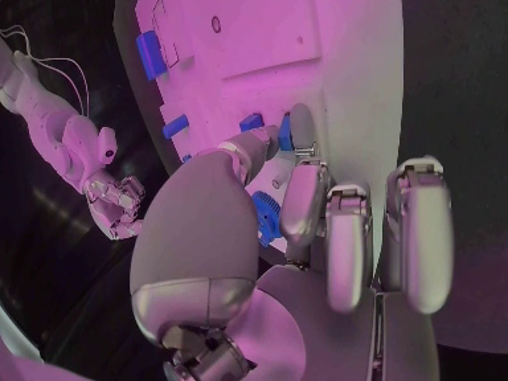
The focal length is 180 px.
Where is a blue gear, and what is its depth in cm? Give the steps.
Pixel: (267, 209)
Edges: (264, 193), (272, 239)
Apparent span = sqrt((272 - 264)^2 + (239 - 193)^2) = 47 px
Real span: about 5.5 cm
Distance = focal length * real span / apparent span = 180 * 5.5 / 47 = 21.1 cm
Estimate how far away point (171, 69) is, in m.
0.221
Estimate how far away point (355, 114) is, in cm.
11.6
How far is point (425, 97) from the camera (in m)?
0.085
